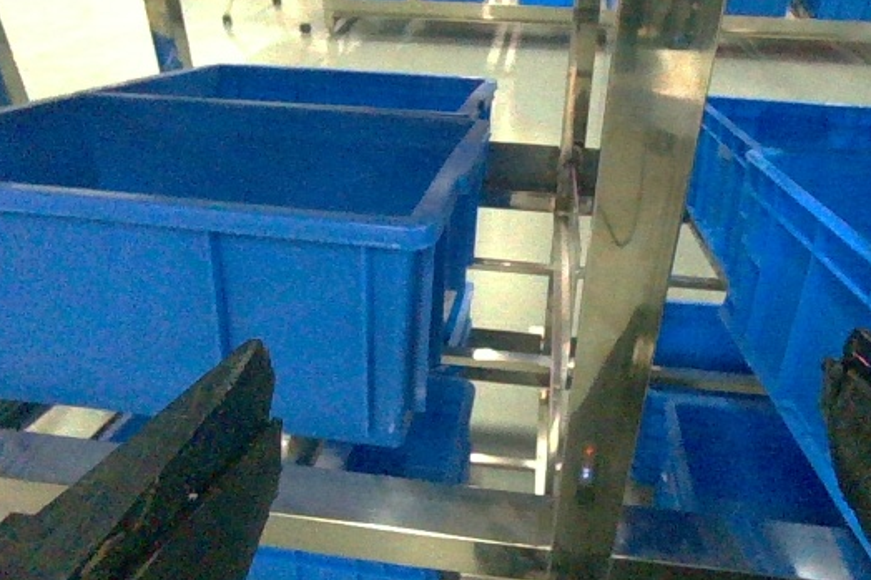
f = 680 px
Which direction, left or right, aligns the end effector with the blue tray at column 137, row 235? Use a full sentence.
The blue tray at column 137, row 235 is positioned to the gripper's left.

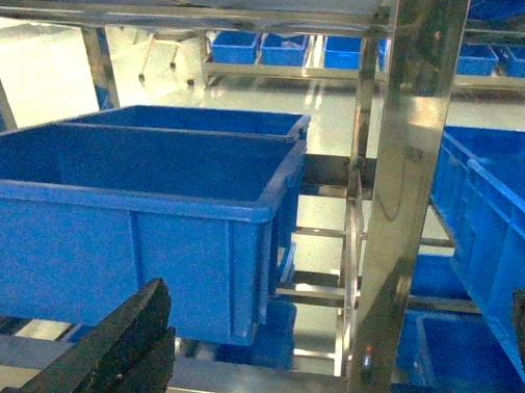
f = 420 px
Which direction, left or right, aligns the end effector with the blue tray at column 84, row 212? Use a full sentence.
The blue tray at column 84, row 212 is positioned to the gripper's left.

